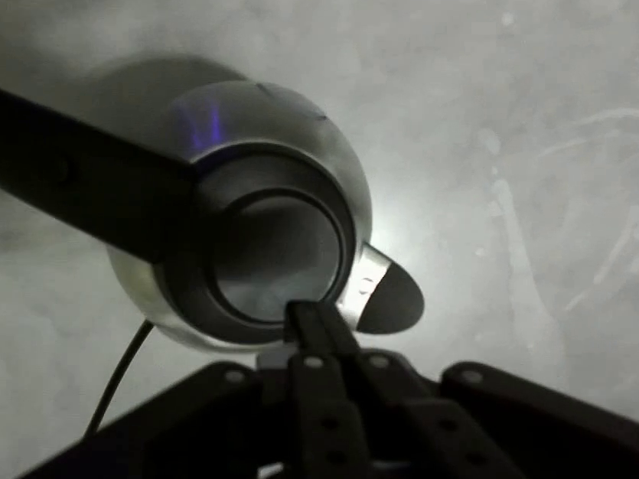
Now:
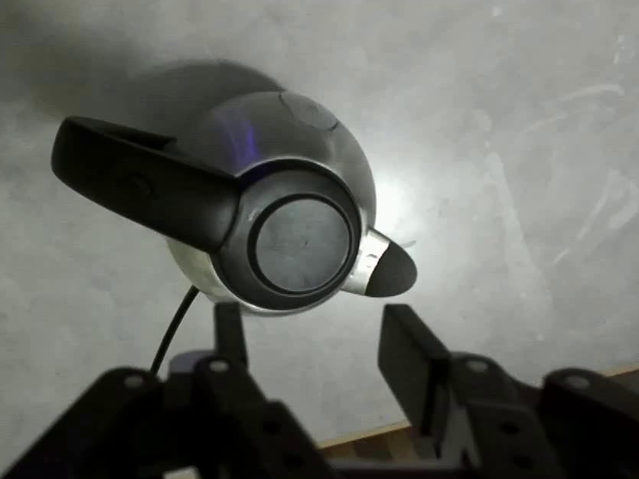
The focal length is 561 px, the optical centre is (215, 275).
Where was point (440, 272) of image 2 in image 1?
[438, 314]
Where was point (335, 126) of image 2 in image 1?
[324, 118]
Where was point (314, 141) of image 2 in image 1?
[298, 127]
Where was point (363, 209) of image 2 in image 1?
[357, 217]
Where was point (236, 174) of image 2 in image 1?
[191, 159]
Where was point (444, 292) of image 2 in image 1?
[441, 339]
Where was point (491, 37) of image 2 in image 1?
[503, 48]
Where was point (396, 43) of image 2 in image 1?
[395, 47]
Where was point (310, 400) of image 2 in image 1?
hidden
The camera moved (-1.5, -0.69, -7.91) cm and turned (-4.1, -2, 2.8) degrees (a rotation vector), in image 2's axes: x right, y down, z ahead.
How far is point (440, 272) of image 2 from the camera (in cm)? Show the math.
Match in image 1: (438, 314)
Lens distortion: small
Without the rotation = (438, 314) rotated by (4.1, 2, -2.8) degrees = (461, 263)
Disparity in x = 461 - 440 = 21 px
Pixels from centre = 461 - 215 = 246 px
Depth = (focal length * move right - pixels from centre * move ahead) / disparity = (561 * (-1.5) - 246 * (-7.91)) / 21 = (-841.5 - (-1945.86)) / 21 = 1104.36 / 21 = 52.6 cm
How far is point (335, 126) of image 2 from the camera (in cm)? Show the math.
Match in image 1: (324, 118)
Lens distortion: small
Without the rotation = (324, 118) rotated by (4.1, 2, -2.8) degrees = (338, 67)
Disparity in y = 67 - 126 = -59 px
Pixels from centre = 67 - 275 = -208 px
Depth = (focal length * move down - pixels from centre * move ahead) / disparity = (561 * (-0.69) - (-208) * (-7.91)) / (-59) = (-387.09 - 1645.28) / (-59) = -2032.37 / (-59) = 34.4 cm
